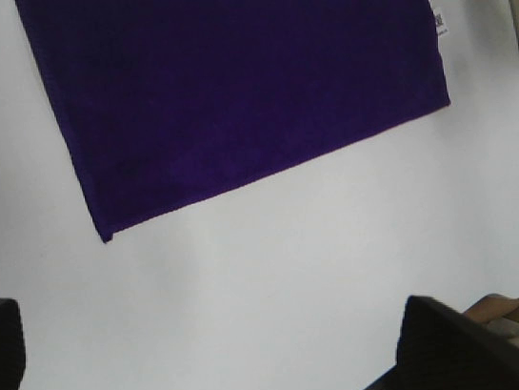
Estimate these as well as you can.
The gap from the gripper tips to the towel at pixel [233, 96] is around 7.8 in.
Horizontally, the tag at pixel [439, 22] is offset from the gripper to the right.
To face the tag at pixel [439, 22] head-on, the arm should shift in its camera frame up.
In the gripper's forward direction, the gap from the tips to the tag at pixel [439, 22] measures 13.0 in.
